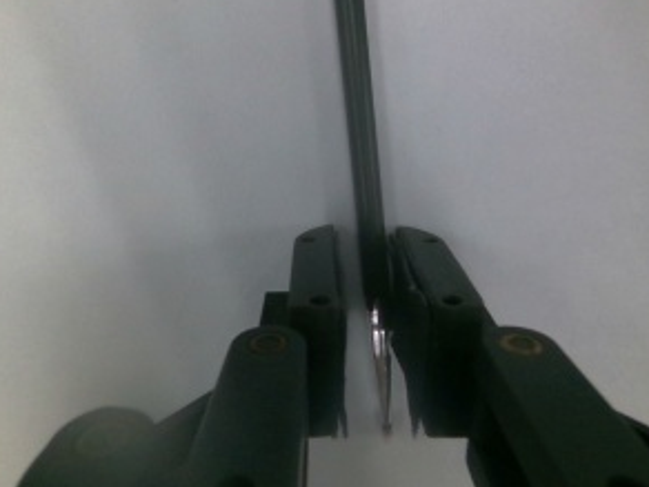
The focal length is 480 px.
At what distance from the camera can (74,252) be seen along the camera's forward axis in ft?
0.366

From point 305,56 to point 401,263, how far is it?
0.048 meters

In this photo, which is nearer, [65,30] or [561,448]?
[561,448]

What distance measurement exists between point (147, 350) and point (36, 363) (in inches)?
1.14

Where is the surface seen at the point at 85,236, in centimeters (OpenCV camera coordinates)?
(-5.5, -0.2, 11.1)

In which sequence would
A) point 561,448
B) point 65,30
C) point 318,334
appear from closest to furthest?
1. point 561,448
2. point 318,334
3. point 65,30

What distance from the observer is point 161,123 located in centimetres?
10.4

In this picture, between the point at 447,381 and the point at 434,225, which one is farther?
the point at 434,225

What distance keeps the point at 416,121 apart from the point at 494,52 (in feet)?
0.067

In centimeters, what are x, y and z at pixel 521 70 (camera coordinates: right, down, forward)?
(4.0, -3.5, 9.8)

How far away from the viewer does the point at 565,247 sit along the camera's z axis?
106mm

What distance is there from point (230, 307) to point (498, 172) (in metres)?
0.067

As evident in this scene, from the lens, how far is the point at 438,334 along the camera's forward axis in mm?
70

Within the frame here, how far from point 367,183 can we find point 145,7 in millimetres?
59

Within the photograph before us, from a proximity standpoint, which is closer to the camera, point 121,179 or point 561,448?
point 561,448

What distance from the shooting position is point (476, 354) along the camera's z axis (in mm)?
69

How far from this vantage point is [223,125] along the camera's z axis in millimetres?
103

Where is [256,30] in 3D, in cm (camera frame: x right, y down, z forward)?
(-1.4, -4.4, 9.8)

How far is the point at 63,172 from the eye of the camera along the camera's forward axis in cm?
10.7

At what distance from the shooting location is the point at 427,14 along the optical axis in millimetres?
96

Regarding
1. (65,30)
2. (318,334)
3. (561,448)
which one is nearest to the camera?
(561,448)

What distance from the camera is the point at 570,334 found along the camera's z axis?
11.1 centimetres

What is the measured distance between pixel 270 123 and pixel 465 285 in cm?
5.4
